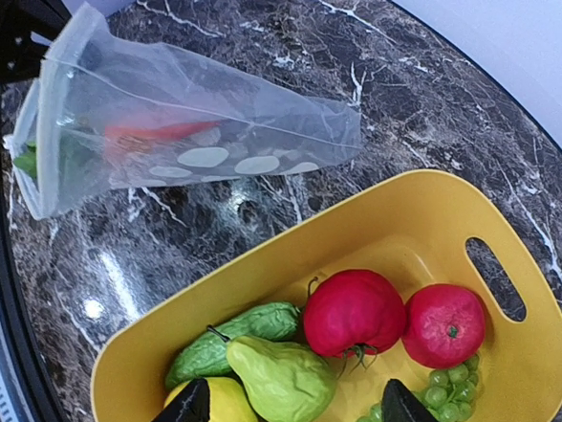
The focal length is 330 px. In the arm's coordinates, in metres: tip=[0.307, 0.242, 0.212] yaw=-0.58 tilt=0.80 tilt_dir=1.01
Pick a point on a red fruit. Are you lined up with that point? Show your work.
Red fruit: at (444, 330)
Going straight down, the gripper lands at: (301, 368)
Error right in the picture ≈ 0.109 m
Error up in the picture ≈ 0.021 m
Picture right, in the arm's axes = (cos(yaw), sin(yaw)) = (cos(-0.58), sin(-0.58)) = (0.836, -0.548)
Picture up, in the arm's axes = (-sin(yaw), cos(yaw)) = (0.548, 0.836)
Move = error right * picture right + error up * picture up = 0.109 * (0.836, -0.548) + 0.021 * (0.548, 0.836) = (0.103, -0.042) m
Goal = tip + move = (0.307, 0.242) + (0.103, -0.042) = (0.410, 0.200) m
Distance to move = sqrt(0.103^2 + (-0.042)^2) = 0.111 m
Lined up (within 0.02 m)? 0.111 >= 0.02, so no
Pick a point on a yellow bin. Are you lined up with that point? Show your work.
Yellow bin: at (404, 229)
Going straight down, the gripper lands at: (301, 368)
Error right in the picture ≈ 0.095 m
Error up in the picture ≈ 0.116 m
Picture right, in the arm's axes = (cos(yaw), sin(yaw)) = (cos(-0.58), sin(-0.58)) = (0.836, -0.548)
Picture up, in the arm's axes = (-sin(yaw), cos(yaw)) = (0.548, 0.836)
Move = error right * picture right + error up * picture up = 0.095 * (0.836, -0.548) + 0.116 * (0.548, 0.836) = (0.143, 0.045) m
Goal = tip + move = (0.307, 0.242) + (0.143, 0.045) = (0.450, 0.287) m
Distance to move = sqrt(0.143^2 + 0.045^2) = 0.150 m
Lined up (within 0.02 m)? 0.150 >= 0.02, so no
